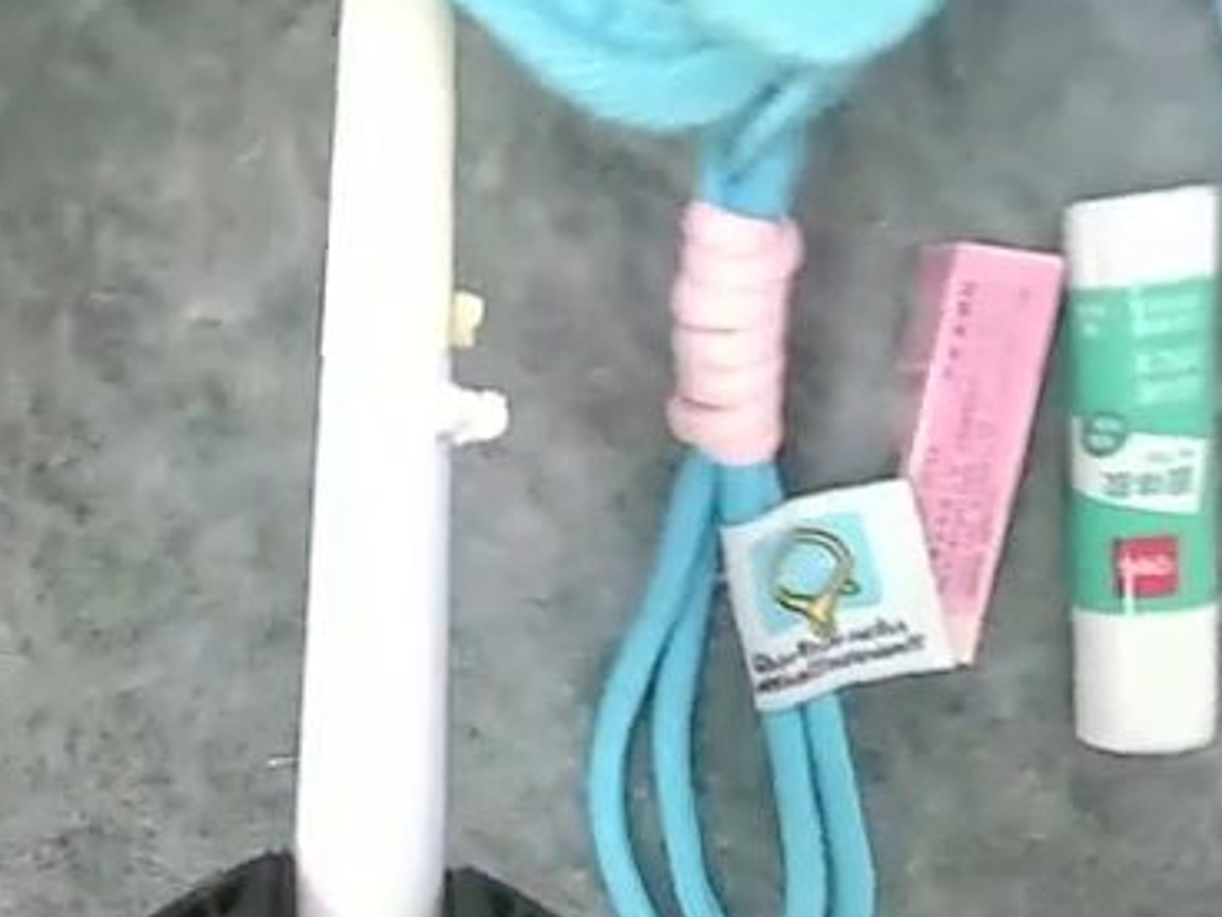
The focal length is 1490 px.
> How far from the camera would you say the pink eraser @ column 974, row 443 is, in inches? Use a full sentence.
The pink eraser @ column 974, row 443 has a depth from the camera of 8 in.
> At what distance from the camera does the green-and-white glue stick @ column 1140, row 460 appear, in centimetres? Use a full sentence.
The green-and-white glue stick @ column 1140, row 460 sits 21 cm from the camera.
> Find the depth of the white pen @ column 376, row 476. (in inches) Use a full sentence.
The distance between the lens and the white pen @ column 376, row 476 is 5 in.
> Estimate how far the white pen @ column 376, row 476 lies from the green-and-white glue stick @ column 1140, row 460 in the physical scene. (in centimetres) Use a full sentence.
The white pen @ column 376, row 476 lies at a distance from the green-and-white glue stick @ column 1140, row 460 of about 13 cm.
